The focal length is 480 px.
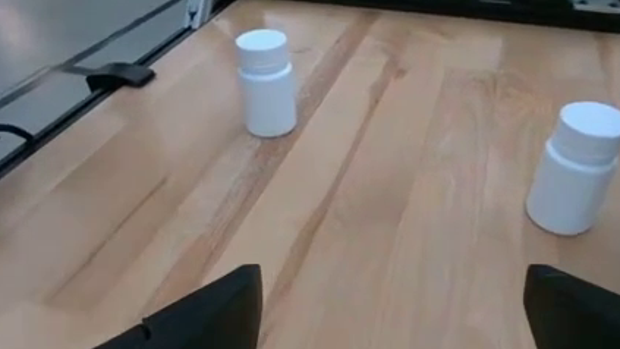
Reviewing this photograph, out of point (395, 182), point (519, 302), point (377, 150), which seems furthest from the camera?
point (377, 150)

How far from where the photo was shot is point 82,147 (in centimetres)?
37.6

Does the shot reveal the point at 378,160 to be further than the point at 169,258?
Yes

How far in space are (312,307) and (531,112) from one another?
255 millimetres

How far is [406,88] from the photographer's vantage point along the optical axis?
421 mm

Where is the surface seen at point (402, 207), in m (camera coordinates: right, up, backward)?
(0.059, -0.021, -0.302)

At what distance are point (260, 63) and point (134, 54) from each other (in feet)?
0.710

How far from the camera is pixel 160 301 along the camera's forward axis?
256 millimetres

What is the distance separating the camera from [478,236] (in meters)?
0.276

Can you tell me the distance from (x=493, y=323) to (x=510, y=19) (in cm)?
40.7

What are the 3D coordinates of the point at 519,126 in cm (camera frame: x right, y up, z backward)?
(16.5, 3.7, -36.5)

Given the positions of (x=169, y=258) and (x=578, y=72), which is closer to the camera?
(x=169, y=258)

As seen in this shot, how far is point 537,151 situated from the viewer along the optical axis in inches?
13.31

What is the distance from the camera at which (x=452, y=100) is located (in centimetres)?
40.1

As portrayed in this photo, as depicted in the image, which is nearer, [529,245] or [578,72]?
[529,245]

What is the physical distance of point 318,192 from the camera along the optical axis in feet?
1.040

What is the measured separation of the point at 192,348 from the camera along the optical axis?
7.1cm

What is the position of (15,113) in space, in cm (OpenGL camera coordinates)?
(-24.7, 5.1, -42.4)

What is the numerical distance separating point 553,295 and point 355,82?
1.189 ft

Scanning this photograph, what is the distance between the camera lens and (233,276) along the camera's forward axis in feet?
0.326

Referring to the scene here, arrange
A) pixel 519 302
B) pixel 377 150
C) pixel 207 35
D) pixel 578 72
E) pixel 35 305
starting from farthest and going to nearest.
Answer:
pixel 207 35 > pixel 578 72 > pixel 377 150 > pixel 35 305 > pixel 519 302

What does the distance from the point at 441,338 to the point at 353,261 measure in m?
0.066

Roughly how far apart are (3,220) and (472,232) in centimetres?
29.4
